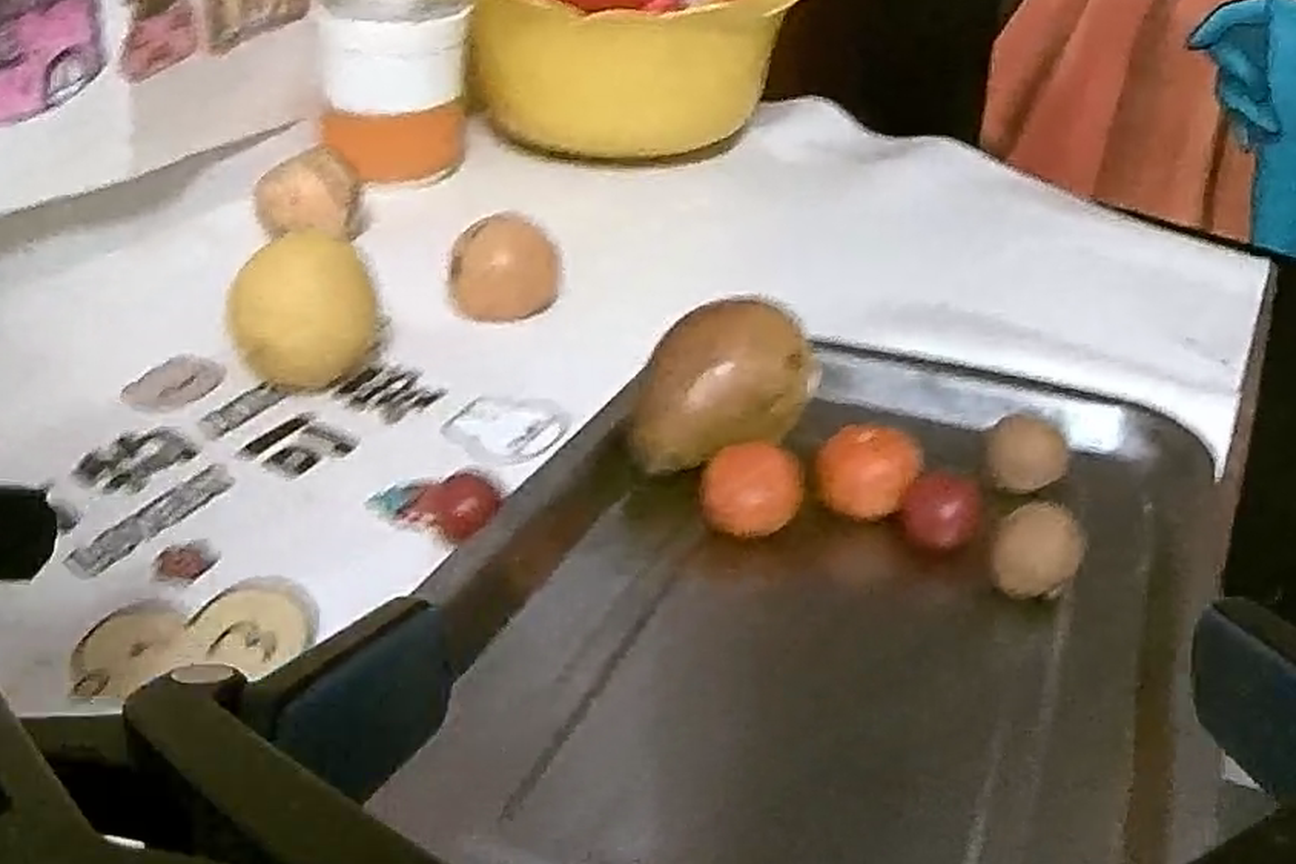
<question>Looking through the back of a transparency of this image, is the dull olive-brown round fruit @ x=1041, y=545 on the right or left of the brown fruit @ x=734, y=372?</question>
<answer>left</answer>
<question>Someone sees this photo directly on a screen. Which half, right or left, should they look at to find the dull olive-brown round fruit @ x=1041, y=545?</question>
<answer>right</answer>
